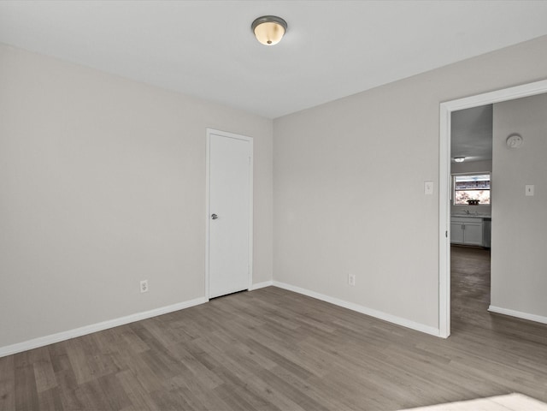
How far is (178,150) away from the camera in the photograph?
342 cm

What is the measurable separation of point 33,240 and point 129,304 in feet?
3.52

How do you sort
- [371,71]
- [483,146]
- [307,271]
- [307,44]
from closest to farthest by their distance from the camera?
[307,44] → [371,71] → [307,271] → [483,146]

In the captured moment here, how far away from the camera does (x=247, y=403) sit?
1813mm

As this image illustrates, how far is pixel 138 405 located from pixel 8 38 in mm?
2922

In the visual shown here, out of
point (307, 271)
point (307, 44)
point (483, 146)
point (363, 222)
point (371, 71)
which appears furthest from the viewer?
point (483, 146)

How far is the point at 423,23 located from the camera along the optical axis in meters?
2.10

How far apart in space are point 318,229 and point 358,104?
1.64 metres

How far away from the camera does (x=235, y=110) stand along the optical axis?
158 inches

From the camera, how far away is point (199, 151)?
3.61m

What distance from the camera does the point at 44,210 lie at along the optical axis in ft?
8.38

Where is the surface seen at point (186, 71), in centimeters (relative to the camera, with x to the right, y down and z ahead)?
(-86, -133, 287)

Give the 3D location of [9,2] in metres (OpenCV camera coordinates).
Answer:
(-1.74, -1.33, 1.91)

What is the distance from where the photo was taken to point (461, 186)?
8.84m

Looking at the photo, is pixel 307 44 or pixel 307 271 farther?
pixel 307 271

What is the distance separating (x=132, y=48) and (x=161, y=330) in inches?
102

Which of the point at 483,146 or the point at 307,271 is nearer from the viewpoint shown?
the point at 307,271

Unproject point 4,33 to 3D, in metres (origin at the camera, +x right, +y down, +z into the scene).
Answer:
(-2.09, -1.33, 2.25)

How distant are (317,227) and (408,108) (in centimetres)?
177

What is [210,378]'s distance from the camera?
2.07m

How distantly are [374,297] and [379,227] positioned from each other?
0.79 m

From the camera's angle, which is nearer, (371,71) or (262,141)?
(371,71)

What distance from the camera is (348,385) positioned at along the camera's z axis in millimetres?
1994
